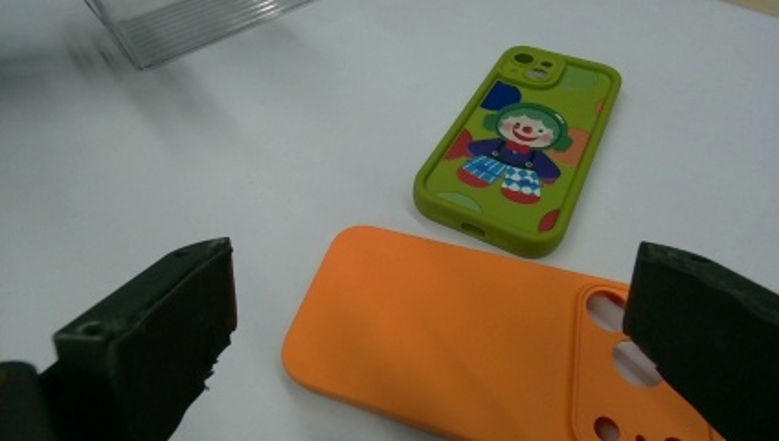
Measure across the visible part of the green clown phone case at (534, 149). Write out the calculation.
Actual span ≈ 7.4 cm
Edge pixels: (456, 119), (586, 169)
Apparent span = √((586 - 456)² + (169 - 119)²) = 139 px
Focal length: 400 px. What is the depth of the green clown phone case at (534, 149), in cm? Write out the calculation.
Distance = focal length · actual span / apparent span = 400 · 7.4 / 139 = 21.3 cm
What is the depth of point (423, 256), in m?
0.177
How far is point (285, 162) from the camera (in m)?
0.234
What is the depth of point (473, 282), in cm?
16.8
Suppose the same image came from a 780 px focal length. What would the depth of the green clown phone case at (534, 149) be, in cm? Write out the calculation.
Distance = focal length · actual span / apparent span = 780 · 7.4 / 139 = 41.5 cm
